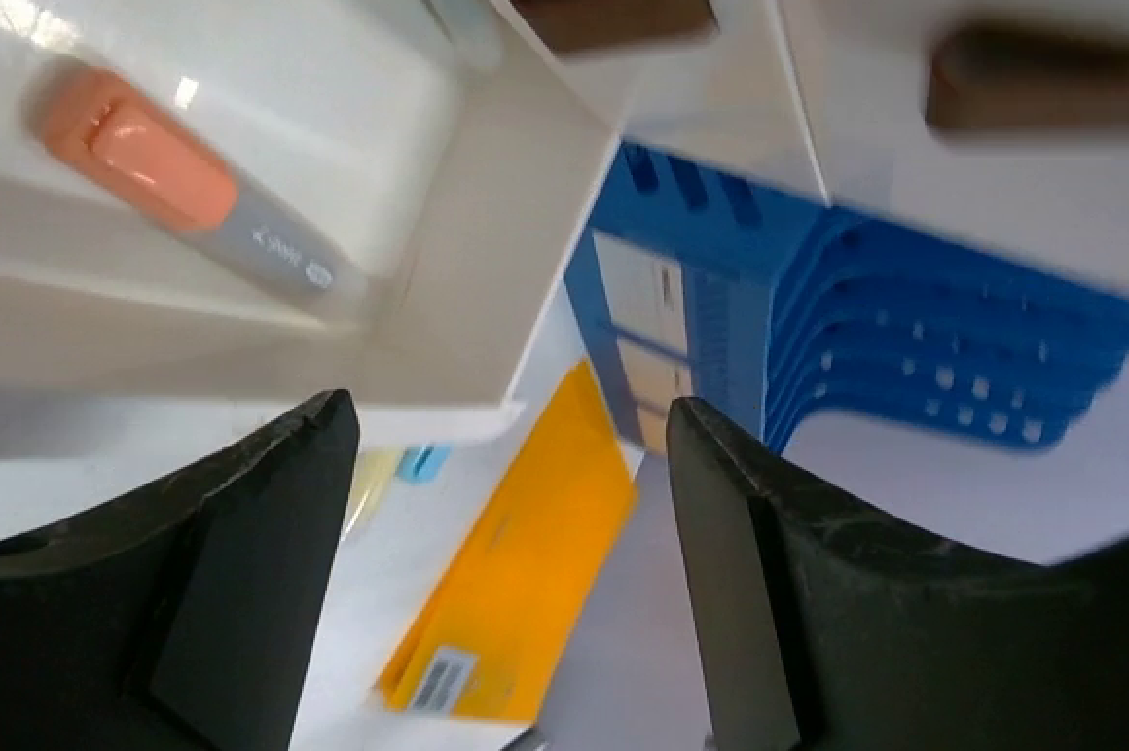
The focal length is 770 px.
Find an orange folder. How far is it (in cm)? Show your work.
Pixel: (479, 654)
Edge pixels: (447, 714), (616, 439)
Apparent span = √((616 − 447)² + (714 − 439)²) = 323 px
Actual span ≈ 24.7 cm
Distance from the camera = focal length × actual span ÷ apparent span = 770 × 24.7 ÷ 323 = 58.9 cm
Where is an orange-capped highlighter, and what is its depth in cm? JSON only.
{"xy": [104, 129], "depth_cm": 16.9}
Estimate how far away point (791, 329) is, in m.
0.43
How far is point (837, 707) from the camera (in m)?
0.07
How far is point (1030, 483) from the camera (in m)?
0.67
